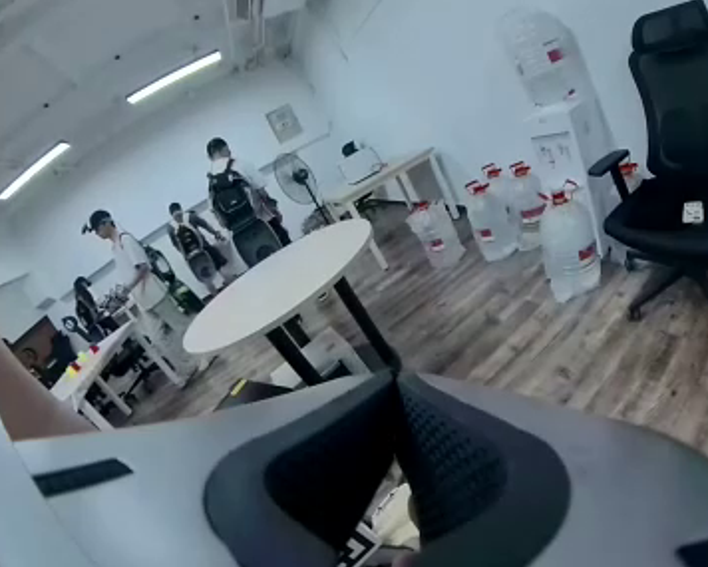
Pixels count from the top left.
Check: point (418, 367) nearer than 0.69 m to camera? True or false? false
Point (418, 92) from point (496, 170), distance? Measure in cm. approx. 121.0 cm
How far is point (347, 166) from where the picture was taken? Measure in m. approx. 3.008 m
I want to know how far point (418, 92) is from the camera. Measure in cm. approx. 250.9 cm
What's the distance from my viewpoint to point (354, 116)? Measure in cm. approx. 412.7 cm
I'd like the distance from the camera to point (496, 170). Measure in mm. approx. 2065 mm
